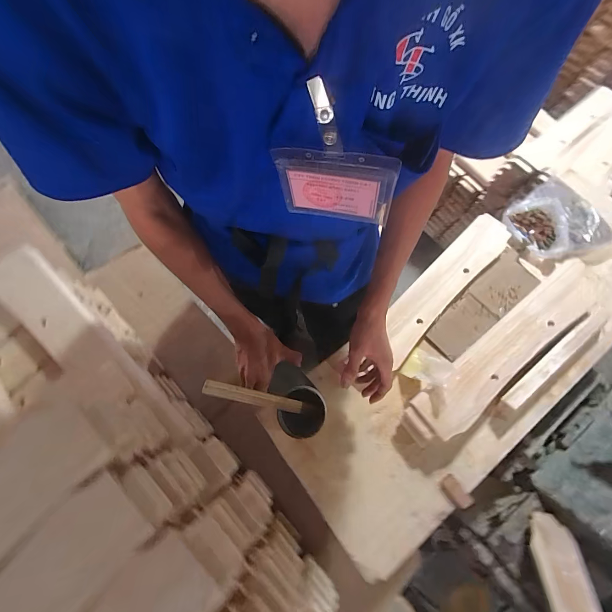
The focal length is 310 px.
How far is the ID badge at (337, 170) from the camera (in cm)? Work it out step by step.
Edge pixels: (270, 151), (388, 211)
True size ~ 10.6 cm
Size in pixels = sqrt((388 - 270)**2 + (211 - 151)**2) = 132 px
Distance = focal length * true size / size in pixels = 310 * 10.6 / 132 = 24.9 cm
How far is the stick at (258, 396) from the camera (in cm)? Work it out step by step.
Edge pixels: (202, 386), (303, 408)
True size ~ 16.6 cm
Size in pixels = sqrt((303 - 202)**2 + (408 - 386)**2) = 103 px
Distance = focal length * true size / size in pixels = 310 * 16.6 / 103 = 50.0 cm
